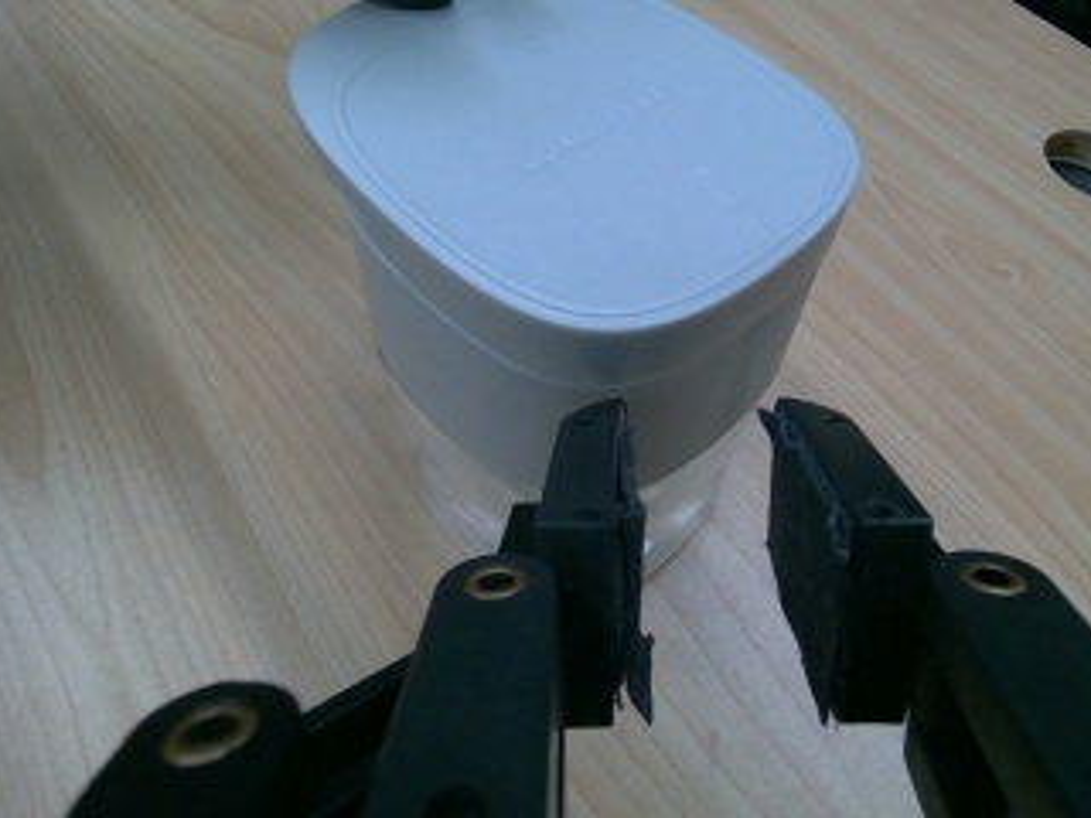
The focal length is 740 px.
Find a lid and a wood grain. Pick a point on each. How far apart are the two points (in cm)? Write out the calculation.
Lid: at (594, 155), depth ≈ 11.0 cm
Wood grain: at (1089, 359), depth ≈ 26.1 cm
Difference across the image ≈ 16.7 cm
Depth difference = 26.1 − 11.0 = 15.1 cm
Total distance = √(difference across the image² + depth difference²) = √(16.7² + 15.1²) = 22.5 cm
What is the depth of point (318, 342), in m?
0.227
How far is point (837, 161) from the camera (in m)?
0.114
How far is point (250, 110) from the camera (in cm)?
28.0
